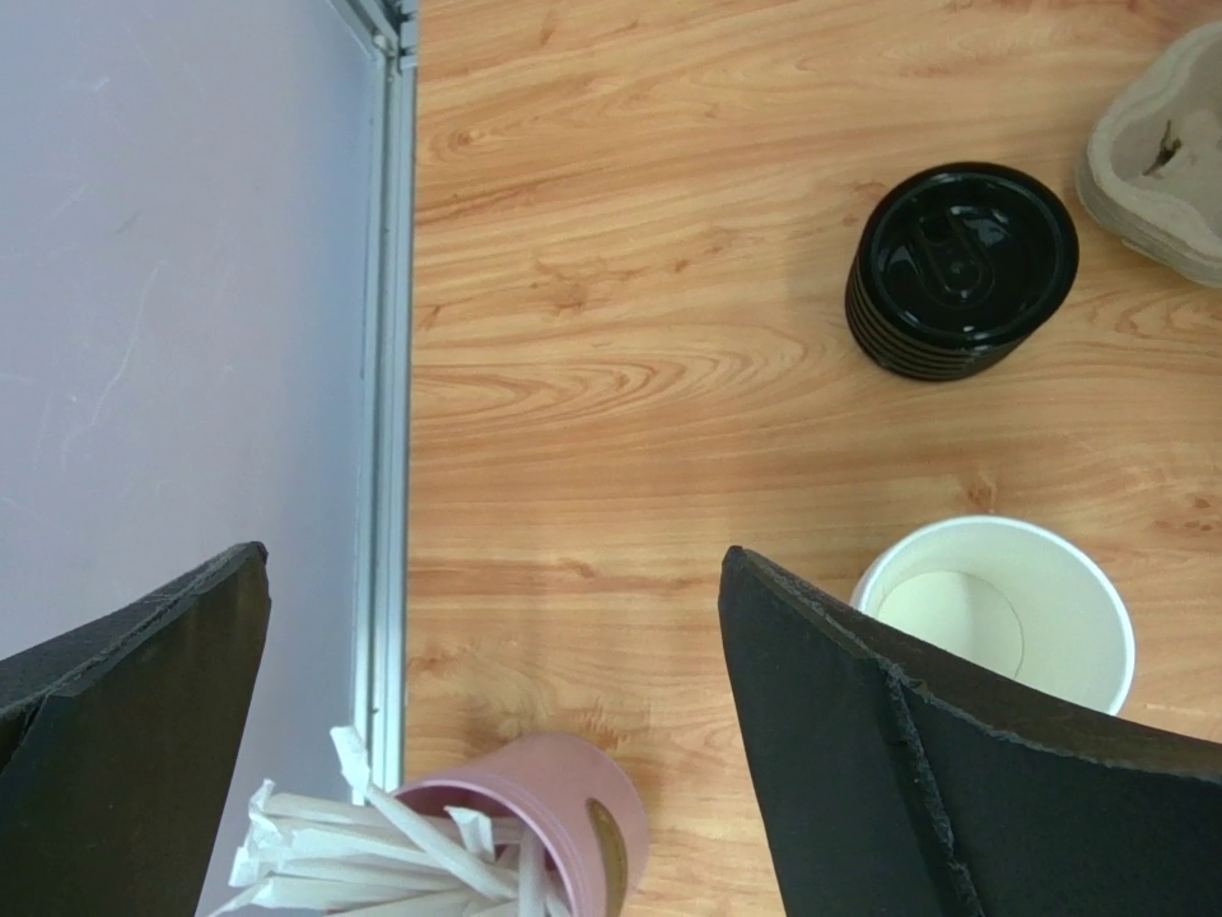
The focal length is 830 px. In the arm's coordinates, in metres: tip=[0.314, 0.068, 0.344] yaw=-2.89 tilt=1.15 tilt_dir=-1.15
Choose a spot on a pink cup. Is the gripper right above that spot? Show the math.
Pink cup: at (550, 781)
Going straight down, the gripper lands at: (707, 640)
Offset right in the picture ≈ -0.060 m
Offset up in the picture ≈ -0.065 m
Picture right, in the arm's axes = (cos(yaw), sin(yaw)) = (cos(-2.89), sin(-2.89)) = (-0.969, -0.249)
Picture up, in the arm's axes = (-sin(yaw), cos(yaw)) = (0.249, -0.969)
Move = offset right × picture right + offset up × picture up = -0.060 × (-0.969, -0.249) + (-0.065) × (0.249, -0.969) = (0.042, 0.078) m
New position = tip + move = (0.314, 0.068) + (0.042, 0.078) = (0.356, 0.146) m
Length of the move = √(0.042² + 0.078²) = 0.089 m
Lined up (within 0.02 m)? 0.089 ≥ 0.02, so no
